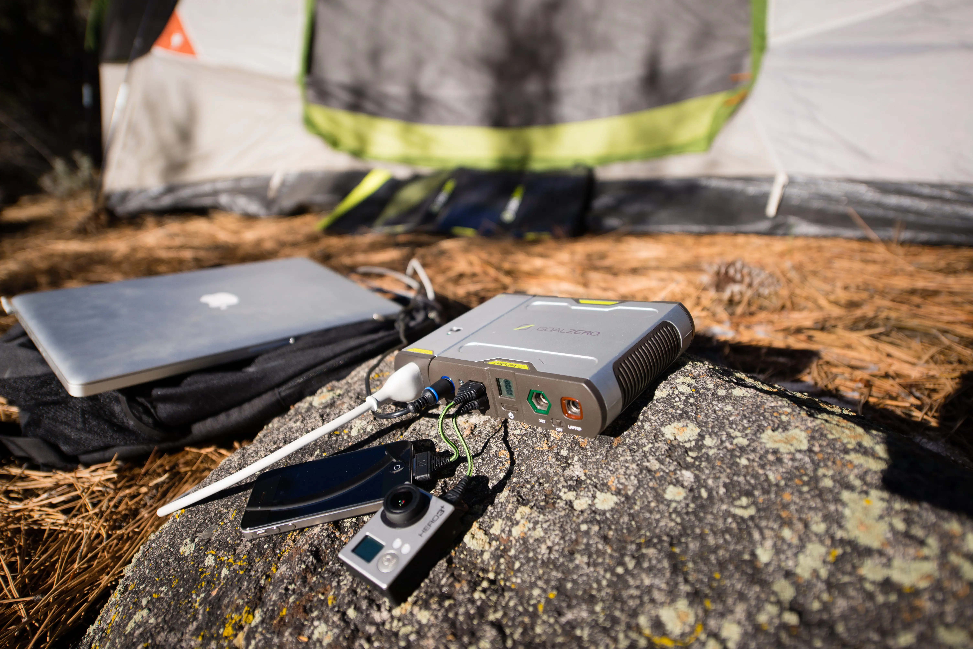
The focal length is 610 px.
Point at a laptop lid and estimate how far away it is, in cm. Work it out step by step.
Location: (186, 319)
Edges: (34, 342), (396, 304)
Size in the image = sqrt((396 - 34)**2 + (342 - 304)**2) = 364 px
Physical size ~ 28.0 cm
Depth = focal length * physical size / size in the image = 610 * 28.0 / 364 = 46.9 cm
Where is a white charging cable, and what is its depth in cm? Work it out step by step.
Location: (387, 391)
Edges: (156, 514), (420, 376)
Size in the image = sqrt((420 - 156)**2 + (514 - 376)**2) = 298 px
Physical size ~ 18.3 cm
Depth = focal length * physical size / size in the image = 610 * 18.3 / 298 = 37.5 cm
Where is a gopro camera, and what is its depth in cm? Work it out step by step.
Location: (403, 541)
Edges: (365, 580), (443, 499)
Size in the image = sqrt((443 - 365)**2 + (580 - 499)**2) = 112 px
Physical size ~ 5.4 cm
Depth = focal length * physical size / size in the image = 610 * 5.4 / 112 = 29.4 cm
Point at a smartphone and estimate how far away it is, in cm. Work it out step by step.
Location: (326, 489)
Edges: (240, 522), (412, 460)
Size in the image = sqrt((412 - 240)**2 + (522 - 460)**2) = 183 px
Physical size ~ 10.0 cm
Depth = focal length * physical size / size in the image = 610 * 10.0 / 183 = 33.3 cm
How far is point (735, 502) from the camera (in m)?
0.297
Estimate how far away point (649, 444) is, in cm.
33.9
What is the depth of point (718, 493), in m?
0.303
